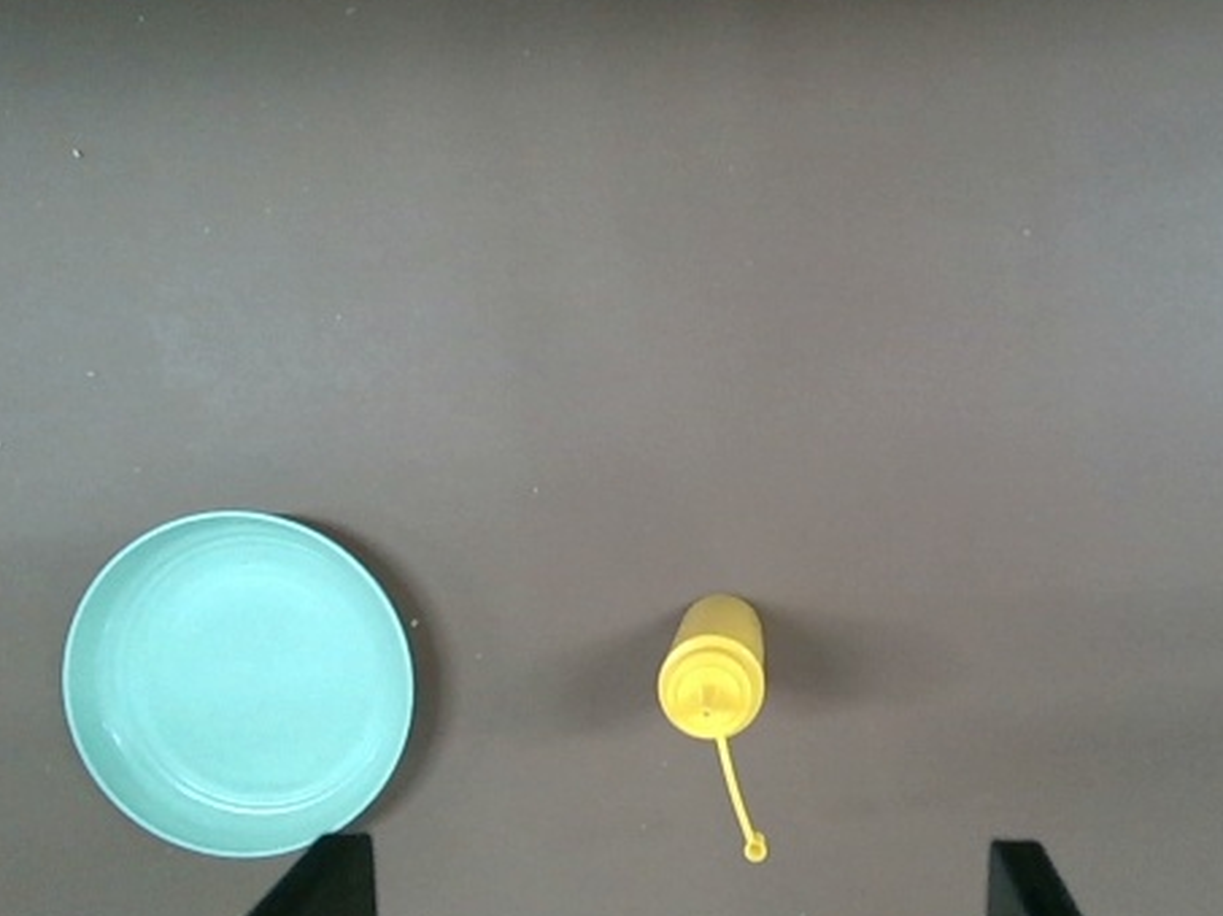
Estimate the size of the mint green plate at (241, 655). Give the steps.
True span: about 19.7 cm
Edge pixels: (63, 683), (411, 683)
Span in pixels = 411 - 63 = 348 px
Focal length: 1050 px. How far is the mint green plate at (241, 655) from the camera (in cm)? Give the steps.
Depth = focal length * true span / span in pixels = 1050 * 19.7 / 348 = 59.4 cm
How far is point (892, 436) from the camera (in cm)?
60.3
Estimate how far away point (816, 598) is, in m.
0.61
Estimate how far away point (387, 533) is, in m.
0.61
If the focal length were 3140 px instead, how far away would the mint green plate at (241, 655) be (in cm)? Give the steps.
Depth = focal length * true span / span in pixels = 3140 * 19.7 / 348 = 177.8 cm
